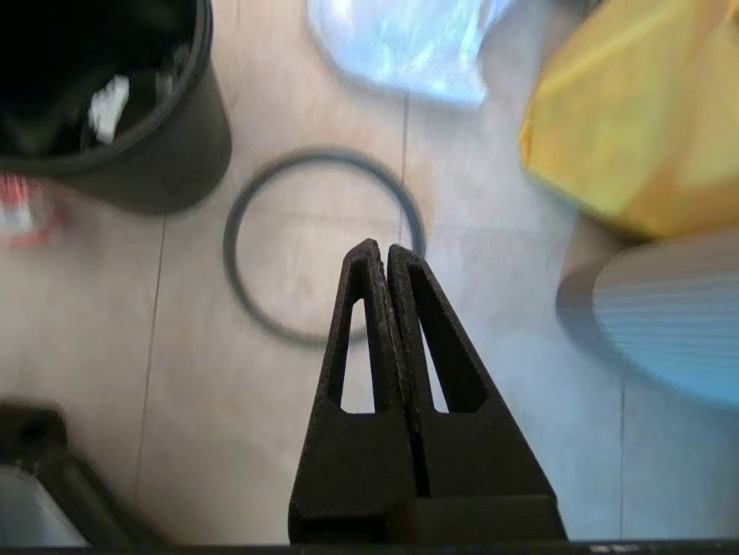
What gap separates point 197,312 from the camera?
611mm

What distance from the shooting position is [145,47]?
0.59 metres

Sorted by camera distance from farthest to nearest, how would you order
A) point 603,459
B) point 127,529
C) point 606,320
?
point 603,459 → point 606,320 → point 127,529

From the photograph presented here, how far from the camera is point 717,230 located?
0.46 meters

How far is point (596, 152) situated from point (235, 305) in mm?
461

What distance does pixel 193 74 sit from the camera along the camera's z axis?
1.256 feet

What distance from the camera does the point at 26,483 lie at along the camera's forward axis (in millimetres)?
348

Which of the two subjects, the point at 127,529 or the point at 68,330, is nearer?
the point at 127,529

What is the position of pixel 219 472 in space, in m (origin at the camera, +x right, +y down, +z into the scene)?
(-0.185, 0.239, 0.595)

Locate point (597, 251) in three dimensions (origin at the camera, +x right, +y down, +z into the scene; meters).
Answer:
(0.301, -0.034, 0.665)

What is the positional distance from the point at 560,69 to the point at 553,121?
5.8cm

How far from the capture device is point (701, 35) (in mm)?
405

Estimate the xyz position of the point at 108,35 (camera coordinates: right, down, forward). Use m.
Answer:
(-0.307, -0.285, 0.562)

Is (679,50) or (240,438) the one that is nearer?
(679,50)

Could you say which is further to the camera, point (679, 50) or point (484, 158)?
point (484, 158)

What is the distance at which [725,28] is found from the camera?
1.179ft

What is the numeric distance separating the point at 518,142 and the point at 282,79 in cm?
32.4

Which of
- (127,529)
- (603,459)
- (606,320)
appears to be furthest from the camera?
(603,459)

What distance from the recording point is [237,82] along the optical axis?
2.105ft

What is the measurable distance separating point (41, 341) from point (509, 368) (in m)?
0.59

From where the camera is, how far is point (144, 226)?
0.61m

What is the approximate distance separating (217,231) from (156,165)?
0.19 meters

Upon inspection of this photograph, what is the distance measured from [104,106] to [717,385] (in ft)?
2.46
